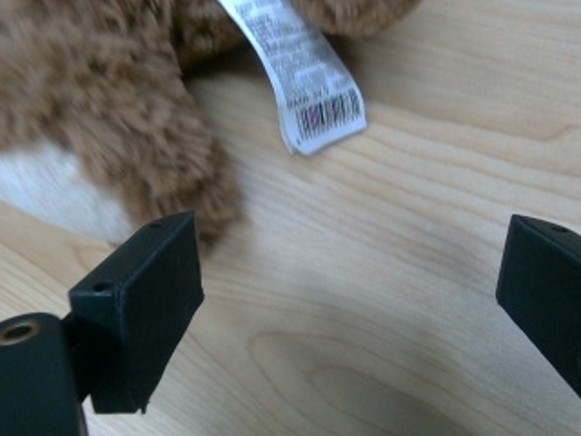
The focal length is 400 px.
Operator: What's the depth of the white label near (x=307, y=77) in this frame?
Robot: Looks like 14.6 cm.
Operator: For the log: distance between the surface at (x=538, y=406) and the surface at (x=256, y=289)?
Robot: I'd say 9.3 cm.
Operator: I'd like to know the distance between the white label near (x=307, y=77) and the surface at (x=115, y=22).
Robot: That's roughly 6.5 cm.
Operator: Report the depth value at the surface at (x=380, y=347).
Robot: That's 12.4 cm.
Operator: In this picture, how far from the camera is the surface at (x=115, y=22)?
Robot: It's about 12.2 cm away.
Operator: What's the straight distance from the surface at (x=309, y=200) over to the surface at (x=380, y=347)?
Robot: Roughly 5.9 cm in a straight line.
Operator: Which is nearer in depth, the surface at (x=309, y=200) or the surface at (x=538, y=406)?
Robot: The surface at (x=538, y=406) is closer.
